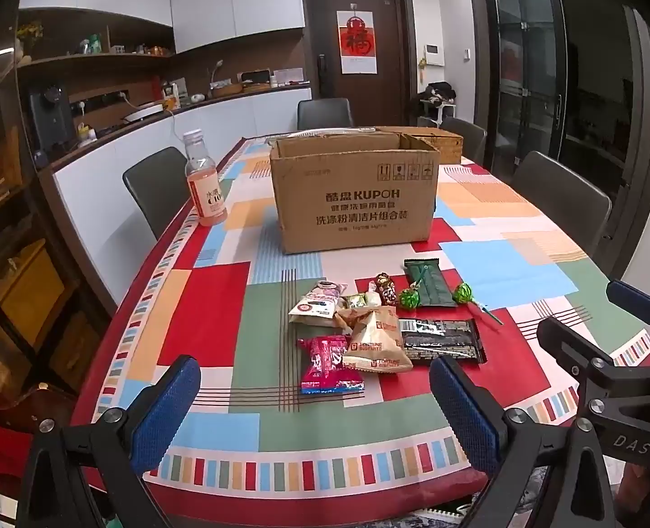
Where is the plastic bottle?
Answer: The bottle is on the table, to the left of the cardboard box.
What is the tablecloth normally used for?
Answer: It is used to cover and protect a table.
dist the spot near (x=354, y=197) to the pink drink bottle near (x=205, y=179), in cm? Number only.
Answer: 28.9
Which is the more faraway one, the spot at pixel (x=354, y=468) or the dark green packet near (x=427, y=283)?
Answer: dark green packet near (x=427, y=283)
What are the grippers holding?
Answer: Nothing
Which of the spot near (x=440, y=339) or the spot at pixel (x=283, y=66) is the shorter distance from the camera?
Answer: spot near (x=440, y=339)
